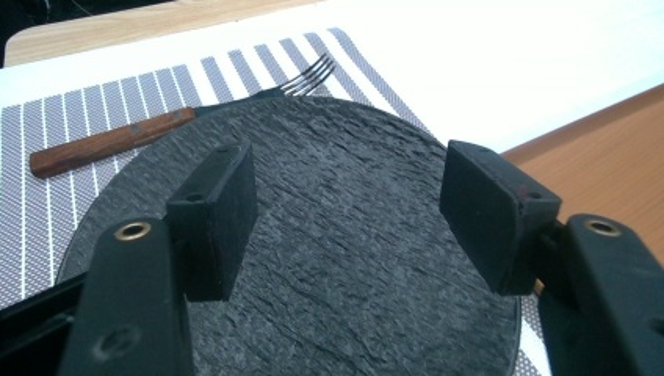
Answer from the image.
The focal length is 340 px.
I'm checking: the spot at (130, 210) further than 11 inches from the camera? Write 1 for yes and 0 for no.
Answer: 0
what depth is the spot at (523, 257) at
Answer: 81 millimetres
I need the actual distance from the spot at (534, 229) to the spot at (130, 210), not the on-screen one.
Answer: 188 millimetres
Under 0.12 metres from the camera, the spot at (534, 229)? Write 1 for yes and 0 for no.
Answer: 1
